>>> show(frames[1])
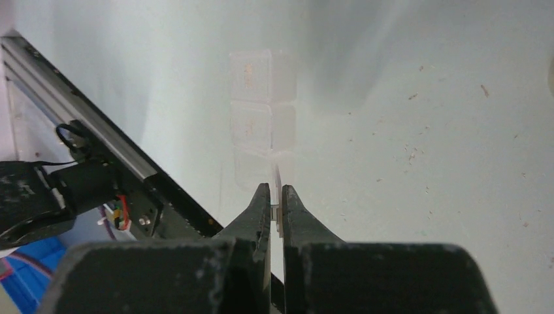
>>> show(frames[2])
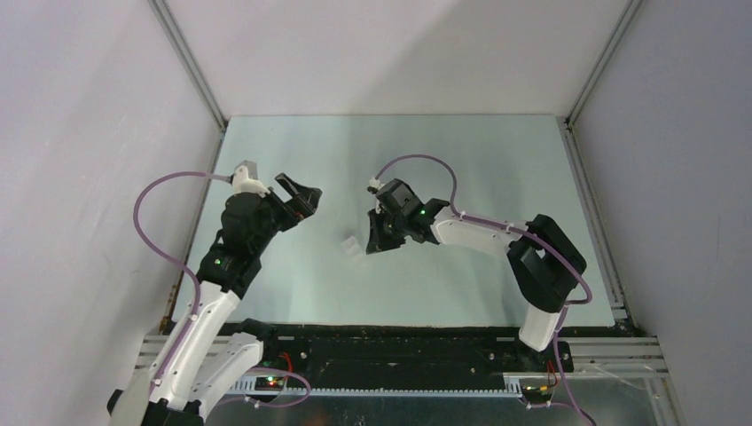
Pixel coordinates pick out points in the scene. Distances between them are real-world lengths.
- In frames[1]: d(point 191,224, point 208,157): 9.8 cm.
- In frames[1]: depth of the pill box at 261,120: 16.5 cm.
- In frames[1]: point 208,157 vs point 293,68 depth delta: 7.8 cm.
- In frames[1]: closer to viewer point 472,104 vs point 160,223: Point 472,104.
